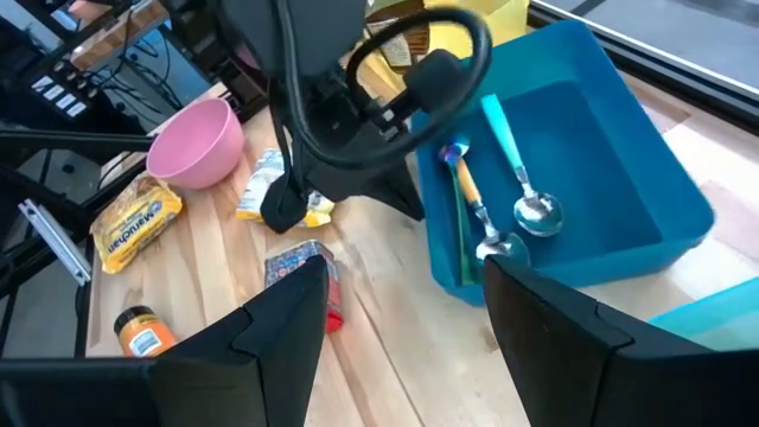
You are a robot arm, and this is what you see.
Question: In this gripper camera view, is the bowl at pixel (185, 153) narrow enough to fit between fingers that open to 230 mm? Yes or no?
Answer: Yes

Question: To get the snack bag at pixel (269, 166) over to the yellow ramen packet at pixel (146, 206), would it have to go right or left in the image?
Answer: left

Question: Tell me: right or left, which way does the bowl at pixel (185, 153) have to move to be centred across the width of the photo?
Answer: right

